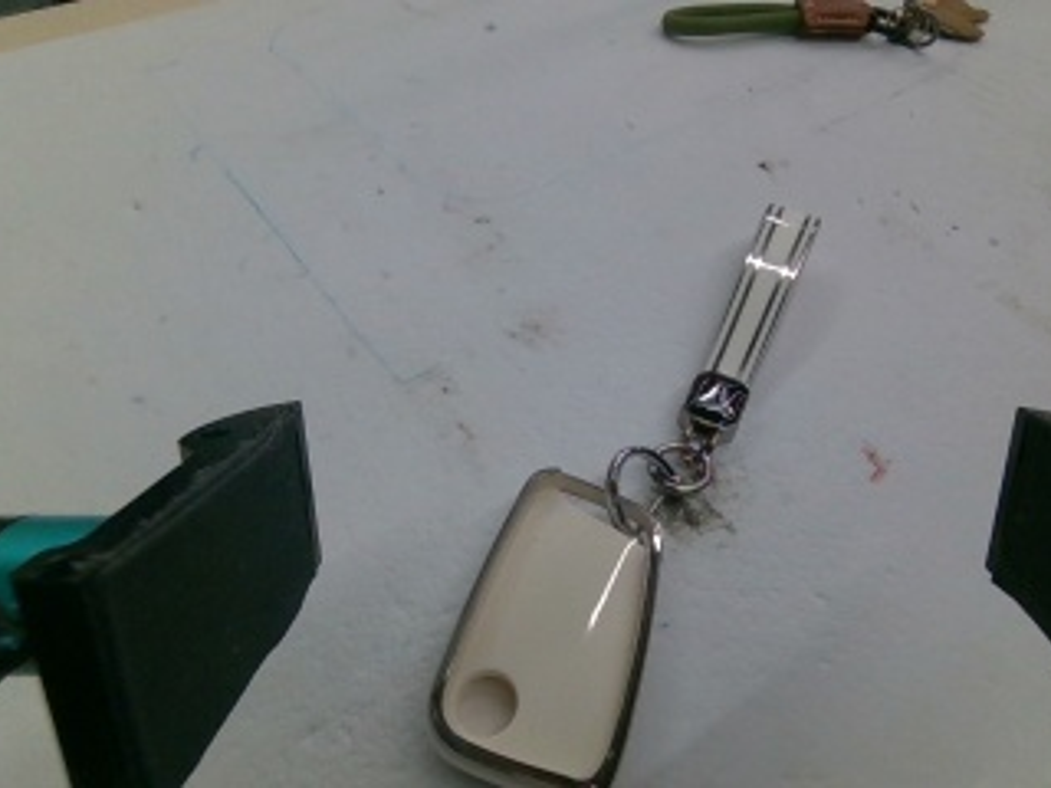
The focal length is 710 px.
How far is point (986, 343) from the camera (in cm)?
22.8
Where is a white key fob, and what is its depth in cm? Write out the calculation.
Location: (536, 691)
Edge pixels: (468, 605), (637, 669)
Span in the image = sqrt((637 - 468)^2 + (669 - 605)^2) = 181 px
Actual span: about 3.8 cm
Depth = focal length * actual span / span in the image = 710 * 3.8 / 181 = 14.9 cm
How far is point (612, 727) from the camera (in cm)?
14.2
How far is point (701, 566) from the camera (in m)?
0.176
